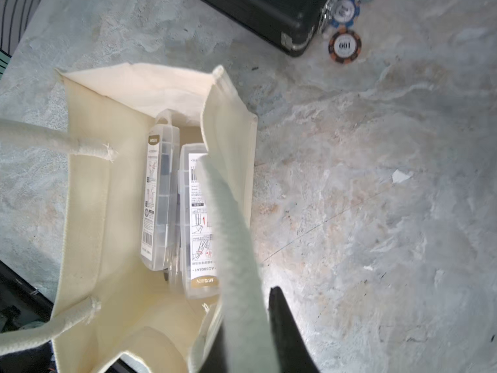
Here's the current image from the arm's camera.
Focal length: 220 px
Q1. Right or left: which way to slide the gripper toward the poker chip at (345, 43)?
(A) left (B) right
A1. B

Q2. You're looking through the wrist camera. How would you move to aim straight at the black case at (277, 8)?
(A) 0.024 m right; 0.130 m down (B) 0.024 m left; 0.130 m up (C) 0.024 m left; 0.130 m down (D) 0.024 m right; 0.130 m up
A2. D

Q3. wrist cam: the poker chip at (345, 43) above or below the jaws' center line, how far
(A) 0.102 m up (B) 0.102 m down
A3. A

